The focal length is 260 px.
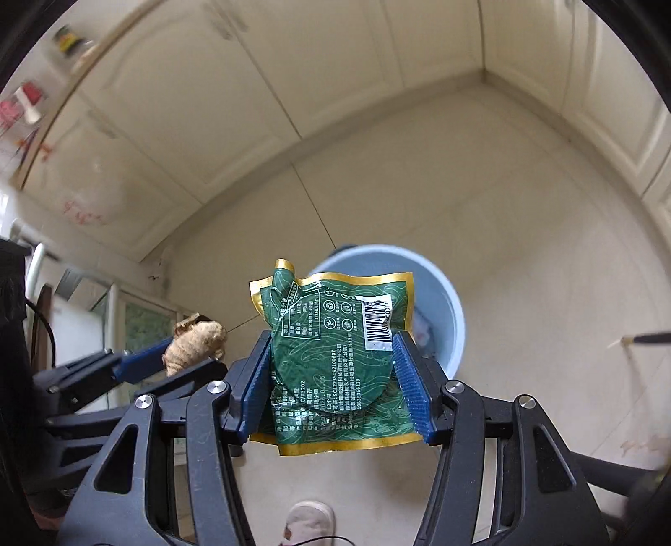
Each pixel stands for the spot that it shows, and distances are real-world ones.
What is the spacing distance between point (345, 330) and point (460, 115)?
100.1cm

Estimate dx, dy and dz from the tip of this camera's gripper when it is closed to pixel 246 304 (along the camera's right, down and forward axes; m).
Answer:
(-0.252, 0.060, 0.593)

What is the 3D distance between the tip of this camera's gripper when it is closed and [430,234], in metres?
0.570

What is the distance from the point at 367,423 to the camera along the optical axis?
0.098 metres

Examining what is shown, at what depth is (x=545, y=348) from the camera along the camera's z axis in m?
0.415

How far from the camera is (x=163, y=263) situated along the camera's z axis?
0.930 metres

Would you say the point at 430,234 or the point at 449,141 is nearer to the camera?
the point at 430,234

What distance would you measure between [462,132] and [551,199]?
14.87 inches

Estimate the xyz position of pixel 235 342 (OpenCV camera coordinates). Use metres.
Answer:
(-0.279, 0.203, 0.685)

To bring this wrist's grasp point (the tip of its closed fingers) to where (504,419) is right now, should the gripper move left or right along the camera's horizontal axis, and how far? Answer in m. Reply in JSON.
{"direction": "right", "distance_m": 0.054}

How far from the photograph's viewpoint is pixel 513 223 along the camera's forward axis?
558mm

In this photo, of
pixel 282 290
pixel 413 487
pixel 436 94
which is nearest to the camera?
pixel 282 290

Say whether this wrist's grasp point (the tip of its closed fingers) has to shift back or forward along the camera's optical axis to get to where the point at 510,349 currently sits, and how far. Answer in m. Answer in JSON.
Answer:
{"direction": "forward", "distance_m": 0.325}

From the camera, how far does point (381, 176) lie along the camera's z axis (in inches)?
29.43

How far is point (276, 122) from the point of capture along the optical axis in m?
0.726

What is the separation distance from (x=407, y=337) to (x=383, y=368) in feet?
0.057

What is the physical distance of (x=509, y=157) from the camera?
63.1 centimetres

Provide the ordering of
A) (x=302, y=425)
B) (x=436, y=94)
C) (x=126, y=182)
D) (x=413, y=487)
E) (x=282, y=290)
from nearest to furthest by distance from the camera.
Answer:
(x=302, y=425) < (x=282, y=290) < (x=413, y=487) < (x=126, y=182) < (x=436, y=94)

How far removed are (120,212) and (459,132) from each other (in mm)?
1238

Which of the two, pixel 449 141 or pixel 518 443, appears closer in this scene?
pixel 518 443

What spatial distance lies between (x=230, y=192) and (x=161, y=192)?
0.886 feet

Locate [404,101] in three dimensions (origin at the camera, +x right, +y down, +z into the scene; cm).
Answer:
(27.4, -64.5, 81.4)

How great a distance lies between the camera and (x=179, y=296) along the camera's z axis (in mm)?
829

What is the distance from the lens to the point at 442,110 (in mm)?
791

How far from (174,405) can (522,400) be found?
0.117m

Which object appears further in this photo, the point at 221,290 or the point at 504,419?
the point at 221,290

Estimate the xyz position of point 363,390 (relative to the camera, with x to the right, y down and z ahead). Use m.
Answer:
(0.013, 0.051, 0.101)
